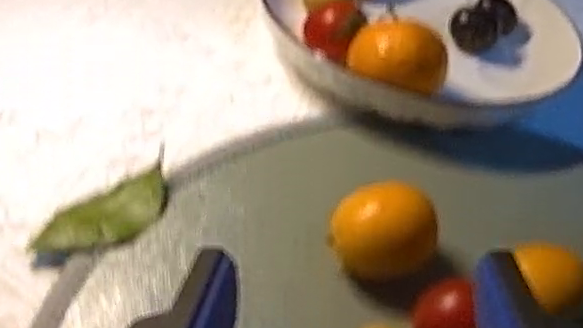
I need the actual distance from the yellowish fruit at column 385, row 225 to the green leaf at column 118, row 216, not the on-screen one.
3.7 in
For a two-finger grasp, how wide is the yellowish fruit at column 385, row 225?
1.4 in
What distance separates the yellowish fruit at column 385, row 225 from the camera?
7.7 in
